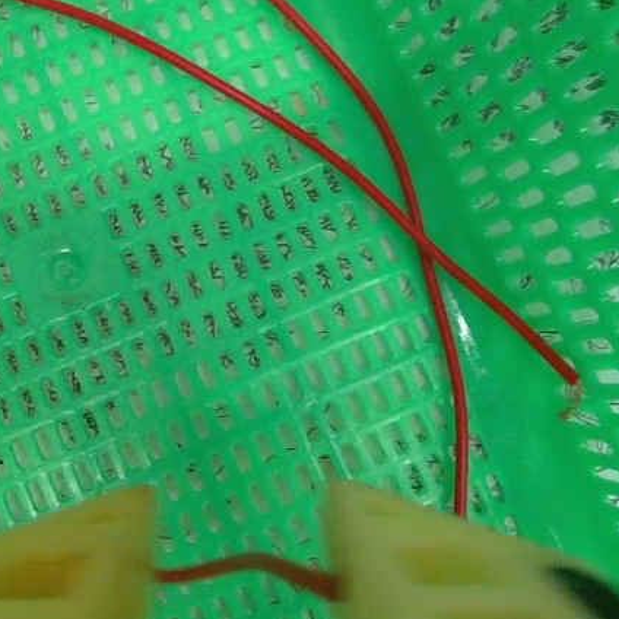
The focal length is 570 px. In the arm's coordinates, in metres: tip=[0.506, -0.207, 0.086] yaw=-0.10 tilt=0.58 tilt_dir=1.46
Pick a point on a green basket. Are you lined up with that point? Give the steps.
Green basket: at (57, 281)
Going straight down, the gripper lands at: (237, 459)
Offset right in the picture ≈ -0.048 m
Offset up in the picture ≈ 0.048 m
Picture right, in the arm's axes = (cos(yaw), sin(yaw)) = (cos(-0.10), sin(-0.10)) = (0.995, -0.100)
Picture up, in the arm's axes = (-sin(yaw), cos(yaw)) = (0.100, 0.995)
Move = offset right · picture right + offset up · picture up = -0.048 · (0.995, -0.100) + 0.048 · (0.100, 0.995) = (-0.043, 0.053) m
Target = tip + move = (0.506, -0.207) + (-0.043, 0.053) = (0.463, -0.154) m
Length of the move = √((-0.043)² + 0.053²) = 0.068 m
Lined up (within 0.02 m)? 0.068 ≥ 0.02, so no
